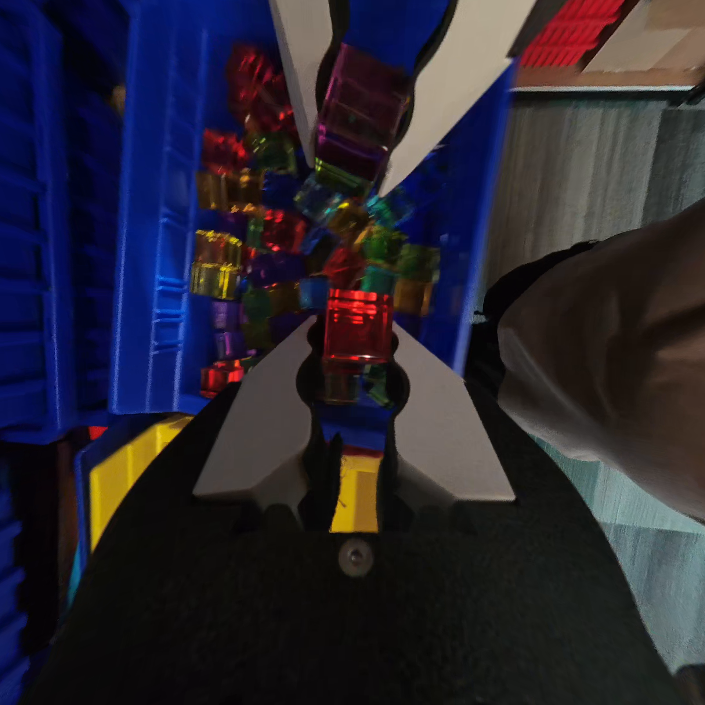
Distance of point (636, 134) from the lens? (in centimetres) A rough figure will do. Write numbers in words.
One hundred twenty-four centimetres
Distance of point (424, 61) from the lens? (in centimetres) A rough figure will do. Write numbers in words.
Nine centimetres
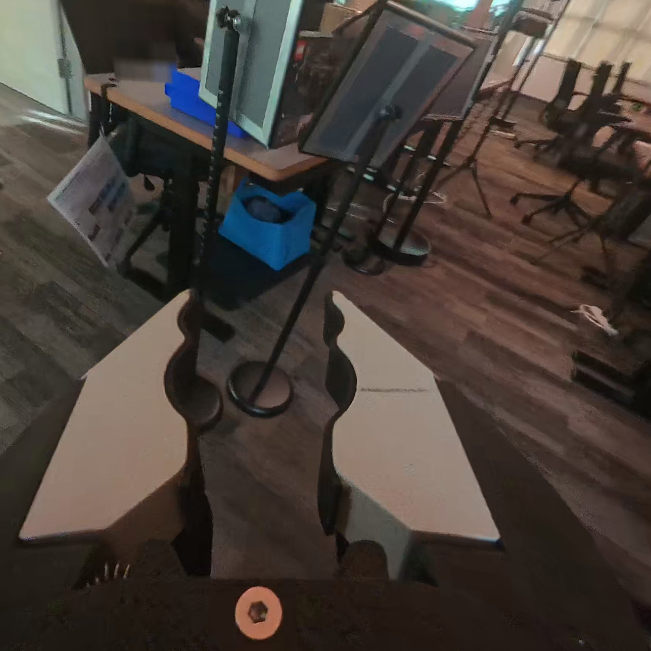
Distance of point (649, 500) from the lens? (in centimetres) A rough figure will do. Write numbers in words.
One hundred seventy-one centimetres
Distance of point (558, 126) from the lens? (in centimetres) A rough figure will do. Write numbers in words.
Five hundred twenty-five centimetres
